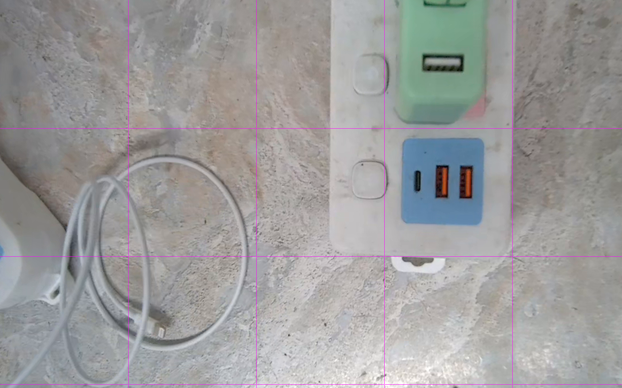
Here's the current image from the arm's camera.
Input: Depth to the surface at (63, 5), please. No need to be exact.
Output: 26 cm
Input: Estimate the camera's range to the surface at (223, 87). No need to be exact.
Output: 22 cm
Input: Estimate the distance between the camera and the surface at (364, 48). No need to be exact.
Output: 17 cm
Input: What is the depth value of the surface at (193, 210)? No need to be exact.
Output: 23 cm
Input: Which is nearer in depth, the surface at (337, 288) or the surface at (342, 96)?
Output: the surface at (342, 96)
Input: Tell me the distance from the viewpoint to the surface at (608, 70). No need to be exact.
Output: 16 cm
